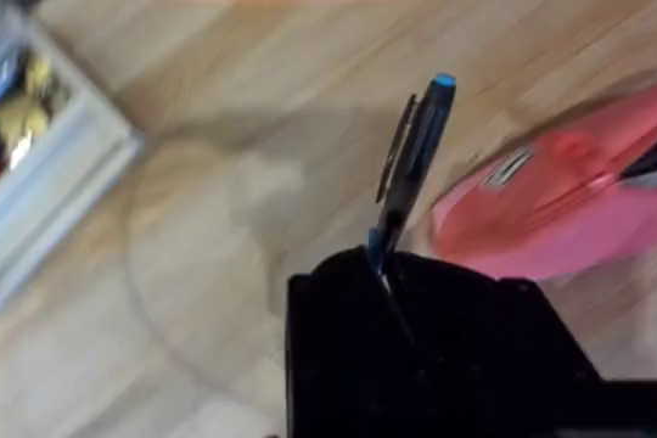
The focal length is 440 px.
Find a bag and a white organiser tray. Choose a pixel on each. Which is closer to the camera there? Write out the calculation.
Bag: pixel (549, 207), depth ~ 25.7 cm
White organiser tray: pixel (9, 183), depth ~ 30.6 cm
Compare the depths: 25.7 < 30.6
Closer to the camera: bag
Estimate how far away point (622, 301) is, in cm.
34.2
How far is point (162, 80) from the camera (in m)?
0.340
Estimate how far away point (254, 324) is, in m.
0.347
